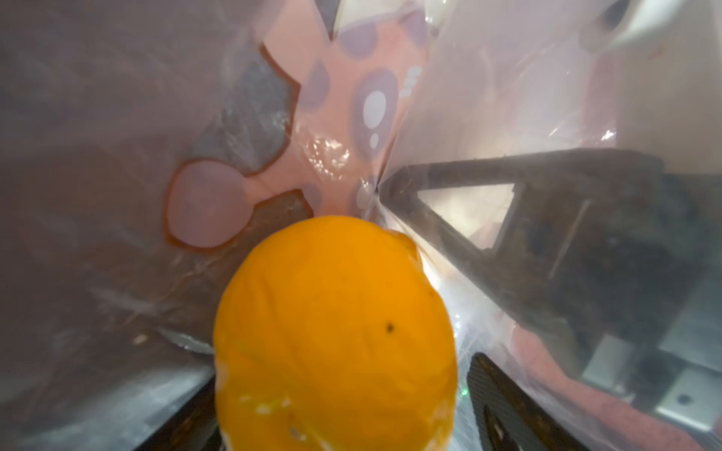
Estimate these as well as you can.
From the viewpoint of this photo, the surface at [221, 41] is 65 millimeters away.
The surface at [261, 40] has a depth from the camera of 71 millimeters.
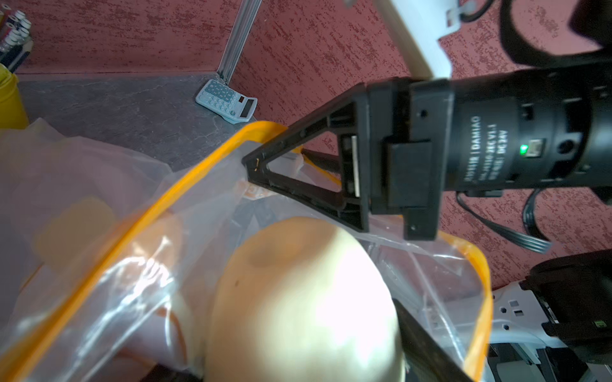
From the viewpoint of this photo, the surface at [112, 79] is 463 millimeters away.
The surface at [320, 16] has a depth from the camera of 544 millimeters.
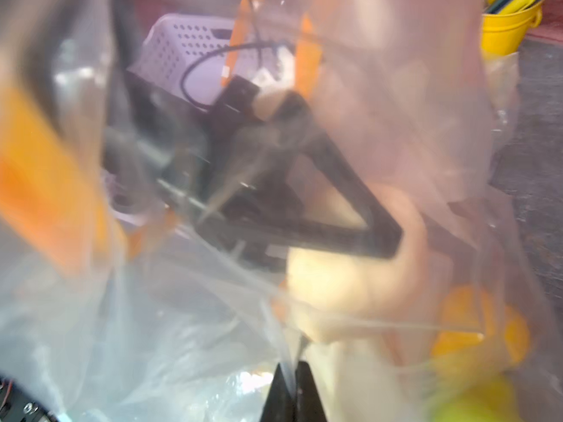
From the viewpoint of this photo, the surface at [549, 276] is 297 millimeters away.
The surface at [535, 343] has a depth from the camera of 276 millimeters.
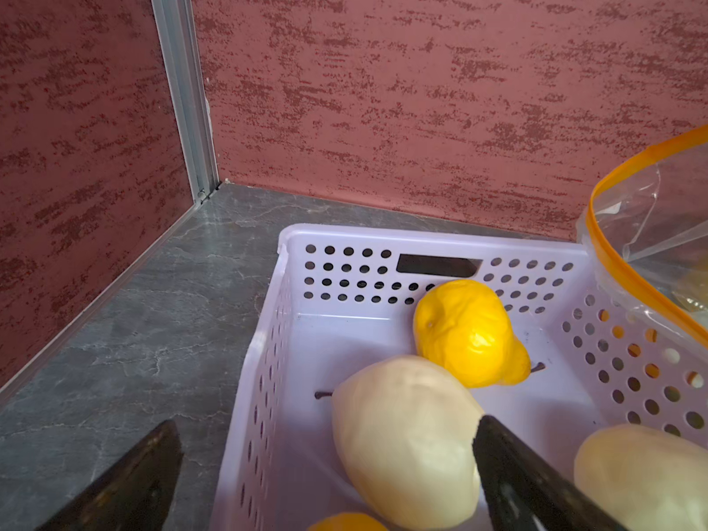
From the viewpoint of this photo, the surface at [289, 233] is 210 millimeters away.
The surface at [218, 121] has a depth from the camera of 422 millimeters.
